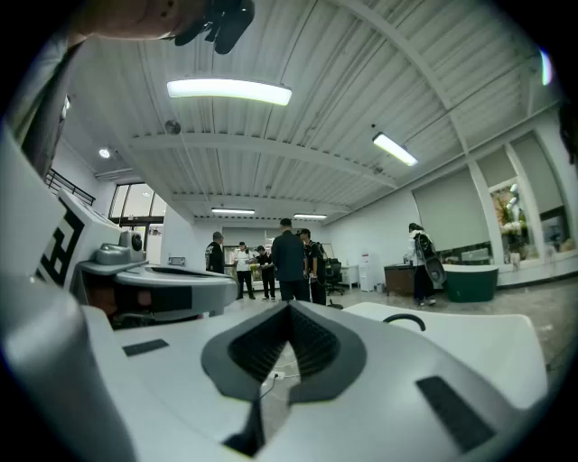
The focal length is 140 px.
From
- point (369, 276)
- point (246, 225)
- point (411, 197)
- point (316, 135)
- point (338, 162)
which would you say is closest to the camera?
point (316, 135)

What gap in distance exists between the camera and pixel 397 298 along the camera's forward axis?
97.69 inches

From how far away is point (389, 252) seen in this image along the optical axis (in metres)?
3.419

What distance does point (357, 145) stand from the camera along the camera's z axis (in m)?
1.963

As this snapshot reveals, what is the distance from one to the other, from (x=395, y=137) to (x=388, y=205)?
2.237m

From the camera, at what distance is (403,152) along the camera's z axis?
1.589 meters

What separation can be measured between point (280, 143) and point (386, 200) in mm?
3438

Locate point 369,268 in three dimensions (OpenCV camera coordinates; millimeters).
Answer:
(2389, 1043, 3682)

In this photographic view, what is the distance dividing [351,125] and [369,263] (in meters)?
3.643

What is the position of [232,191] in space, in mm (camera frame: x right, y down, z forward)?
(-1469, -1075, 3261)

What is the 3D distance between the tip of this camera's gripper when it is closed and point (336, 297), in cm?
401.8

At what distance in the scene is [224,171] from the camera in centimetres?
246.9

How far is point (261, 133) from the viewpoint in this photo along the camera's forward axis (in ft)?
5.625

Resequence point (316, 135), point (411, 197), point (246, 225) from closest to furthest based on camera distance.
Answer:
point (316, 135) → point (411, 197) → point (246, 225)

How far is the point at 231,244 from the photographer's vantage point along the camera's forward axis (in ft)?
15.920

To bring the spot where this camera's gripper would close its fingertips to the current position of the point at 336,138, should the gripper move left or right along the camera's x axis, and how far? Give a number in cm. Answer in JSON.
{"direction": "right", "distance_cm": 74.1}

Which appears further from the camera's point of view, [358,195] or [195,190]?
[358,195]

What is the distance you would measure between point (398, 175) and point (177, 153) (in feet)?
15.603

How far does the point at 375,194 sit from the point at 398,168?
1.214 m

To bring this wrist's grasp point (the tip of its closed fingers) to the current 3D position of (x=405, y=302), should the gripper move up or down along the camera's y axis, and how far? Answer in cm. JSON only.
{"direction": "down", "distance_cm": 136.7}

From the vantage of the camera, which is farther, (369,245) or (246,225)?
(246,225)

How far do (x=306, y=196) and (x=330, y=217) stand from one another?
6.794 feet

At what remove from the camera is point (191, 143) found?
4.747 feet

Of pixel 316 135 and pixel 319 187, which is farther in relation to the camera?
pixel 319 187

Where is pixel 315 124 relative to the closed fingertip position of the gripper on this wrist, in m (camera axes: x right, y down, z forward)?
(0.368, -1.585, 1.499)

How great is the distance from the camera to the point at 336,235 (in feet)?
18.347

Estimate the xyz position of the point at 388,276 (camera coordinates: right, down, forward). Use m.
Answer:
(2.420, 1.053, 2.837)
